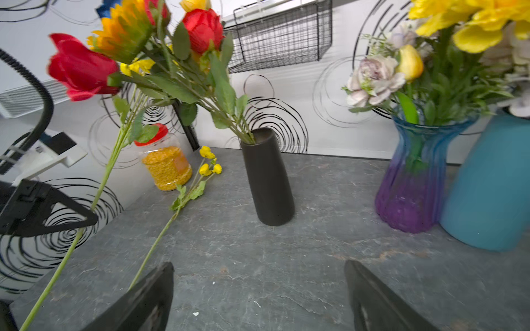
Operator: Suppose the camera were aimed squarely at the black vase @ (264, 162). Which way, left or right, should it pan to center the teal vase @ (468, 222)?
Robot: right
Operator: Cropping away the lower part of the picture bit by bit, which of the teal vase @ (468, 222) or the black vase @ (264, 162) is the last to remain?
Robot: the black vase
Operator: For an observer opposite the camera and looking at it, does the black vase @ (264, 162) appear to the right of the teal vase @ (468, 222)?
Robot: yes
